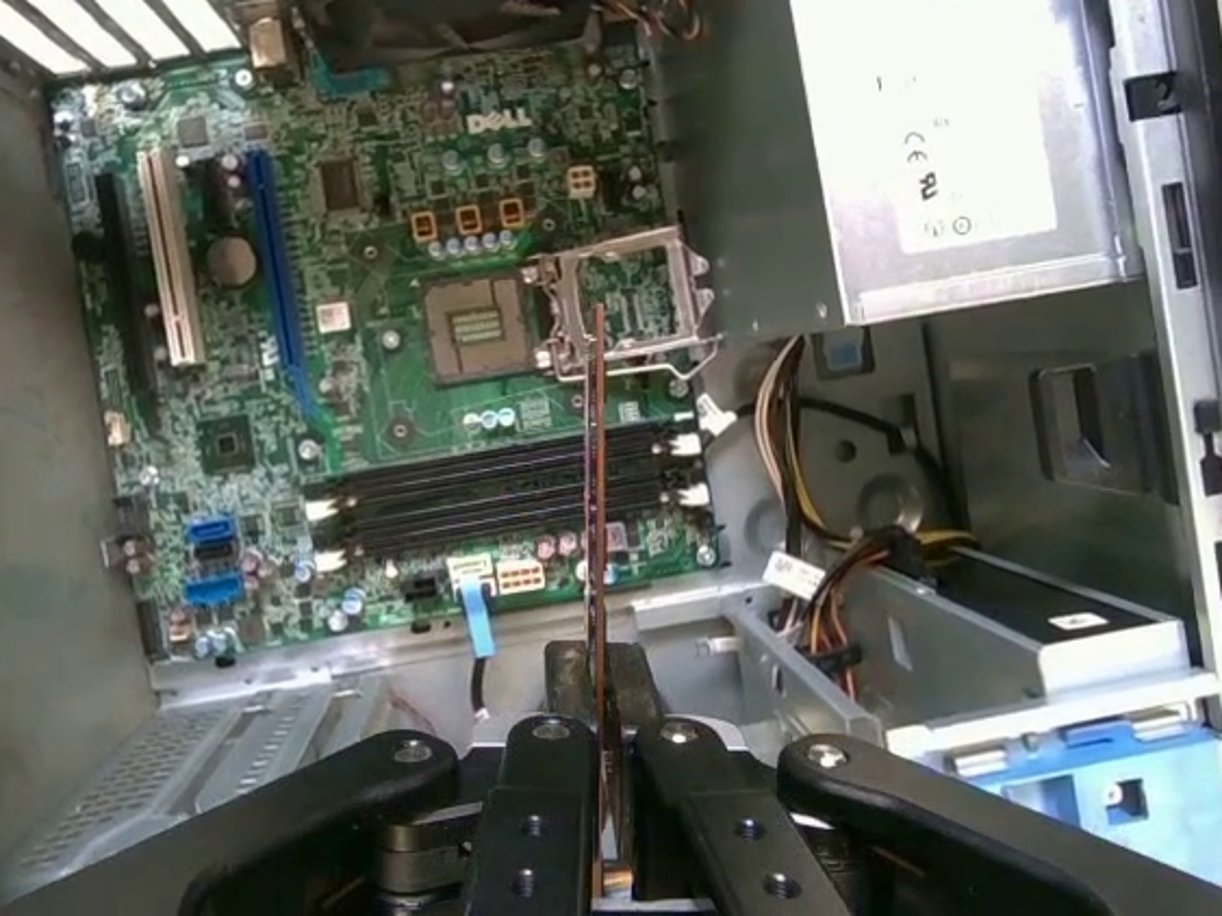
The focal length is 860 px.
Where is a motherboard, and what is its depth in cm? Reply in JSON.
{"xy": [344, 274], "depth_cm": 35.4}
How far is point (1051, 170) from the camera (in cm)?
22.3
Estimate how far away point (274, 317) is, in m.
0.35
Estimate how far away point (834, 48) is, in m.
0.22
